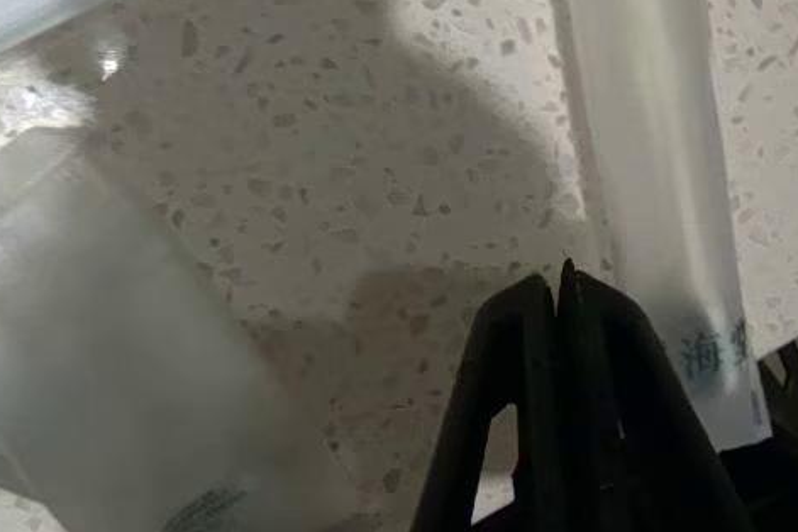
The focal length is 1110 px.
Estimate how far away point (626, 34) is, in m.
0.212
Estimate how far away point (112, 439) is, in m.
0.194
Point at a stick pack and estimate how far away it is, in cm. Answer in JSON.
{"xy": [644, 88], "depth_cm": 21.5}
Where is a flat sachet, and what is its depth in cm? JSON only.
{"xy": [56, 373], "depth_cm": 19.0}
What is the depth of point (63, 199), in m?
0.192
